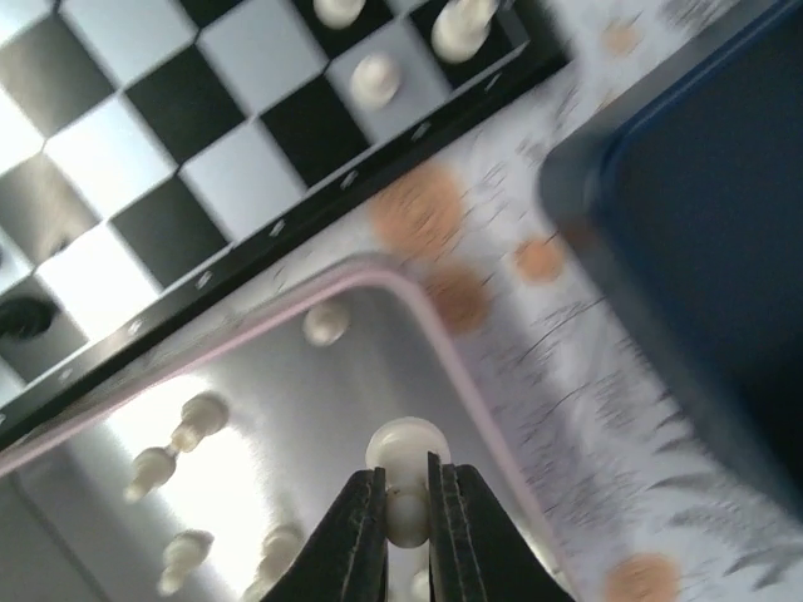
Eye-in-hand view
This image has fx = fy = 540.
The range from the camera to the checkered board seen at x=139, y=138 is 18.7 cm.
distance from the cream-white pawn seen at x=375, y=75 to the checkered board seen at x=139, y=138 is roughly 8.5 cm
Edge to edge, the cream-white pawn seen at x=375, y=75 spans 1.6 cm.
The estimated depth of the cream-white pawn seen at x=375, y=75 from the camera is 18.8 cm.
